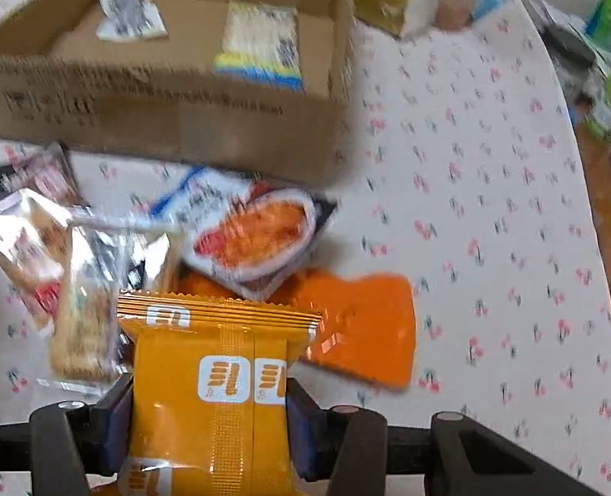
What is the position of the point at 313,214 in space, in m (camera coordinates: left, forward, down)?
(-0.004, 0.256, -0.018)

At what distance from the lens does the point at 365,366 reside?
24.0 cm

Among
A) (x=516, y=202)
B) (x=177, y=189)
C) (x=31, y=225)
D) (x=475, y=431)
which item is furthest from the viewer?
(x=516, y=202)

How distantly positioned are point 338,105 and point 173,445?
0.209 metres

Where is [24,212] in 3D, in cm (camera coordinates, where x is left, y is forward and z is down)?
(15.5, 23.2, -2.2)

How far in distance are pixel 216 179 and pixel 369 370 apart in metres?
0.145

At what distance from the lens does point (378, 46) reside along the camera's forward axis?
469mm

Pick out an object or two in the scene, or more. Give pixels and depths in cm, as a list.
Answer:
- orange snack packet (219, 401): 12.3 cm

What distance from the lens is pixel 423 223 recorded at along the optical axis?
13.07 inches

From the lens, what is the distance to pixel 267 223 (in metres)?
0.255

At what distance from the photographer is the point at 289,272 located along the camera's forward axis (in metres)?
0.240

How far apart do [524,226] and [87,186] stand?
33.0 centimetres

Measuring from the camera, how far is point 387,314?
0.261 m

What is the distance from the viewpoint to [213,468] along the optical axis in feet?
0.367

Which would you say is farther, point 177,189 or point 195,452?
point 177,189

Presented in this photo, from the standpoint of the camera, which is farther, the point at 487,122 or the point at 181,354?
the point at 487,122

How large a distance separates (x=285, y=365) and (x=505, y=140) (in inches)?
14.79

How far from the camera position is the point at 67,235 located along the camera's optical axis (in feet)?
0.753
